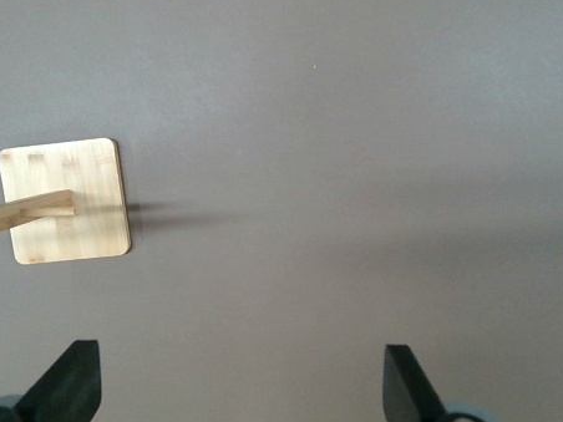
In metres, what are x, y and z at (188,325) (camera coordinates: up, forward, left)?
(-0.159, 0.677, 0.129)

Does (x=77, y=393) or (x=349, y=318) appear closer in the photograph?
(x=77, y=393)

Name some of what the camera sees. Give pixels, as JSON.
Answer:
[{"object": "wooden rack", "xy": [66, 198]}]

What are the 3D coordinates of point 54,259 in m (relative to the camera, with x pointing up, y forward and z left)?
(-0.066, 0.652, 0.309)

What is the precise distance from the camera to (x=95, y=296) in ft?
2.201

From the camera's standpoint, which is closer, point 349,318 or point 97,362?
point 97,362

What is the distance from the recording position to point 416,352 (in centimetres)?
68.2

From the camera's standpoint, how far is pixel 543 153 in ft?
2.107

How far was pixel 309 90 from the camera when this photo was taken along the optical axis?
0.628 m

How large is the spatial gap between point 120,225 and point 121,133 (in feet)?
0.406

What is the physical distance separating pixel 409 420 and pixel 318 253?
535 millimetres

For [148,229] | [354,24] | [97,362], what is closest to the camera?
[97,362]

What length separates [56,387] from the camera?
0.124 metres

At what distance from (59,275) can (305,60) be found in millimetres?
447

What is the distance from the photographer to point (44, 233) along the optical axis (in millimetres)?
647

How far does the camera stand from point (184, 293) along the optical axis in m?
0.670

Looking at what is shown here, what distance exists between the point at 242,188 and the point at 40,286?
12.40 inches

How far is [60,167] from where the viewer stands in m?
0.634
